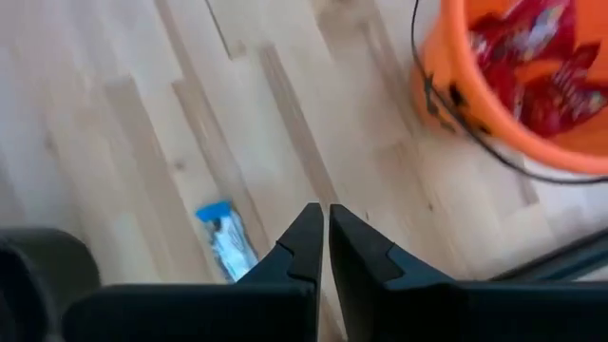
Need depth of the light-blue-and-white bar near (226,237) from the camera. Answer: That's 0.261 m.
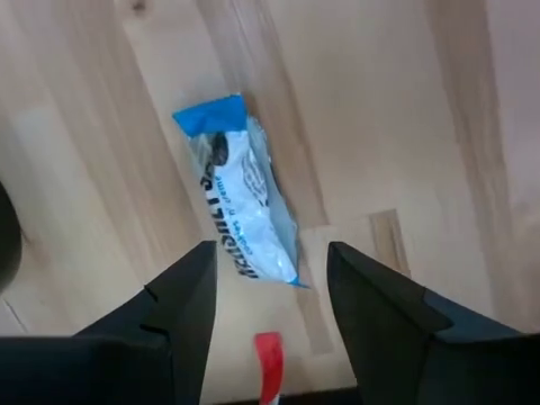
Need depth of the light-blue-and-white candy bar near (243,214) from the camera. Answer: That's 0.148 m.
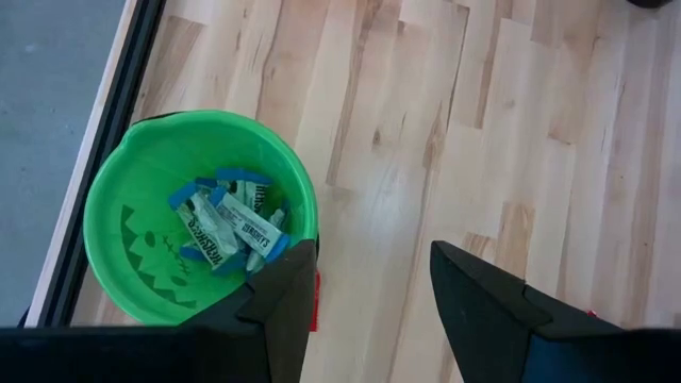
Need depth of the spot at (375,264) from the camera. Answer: That's 0.399 m.
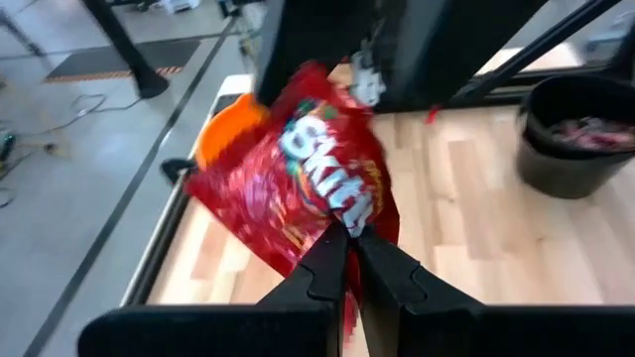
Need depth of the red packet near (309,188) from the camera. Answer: That's 0.099 m.
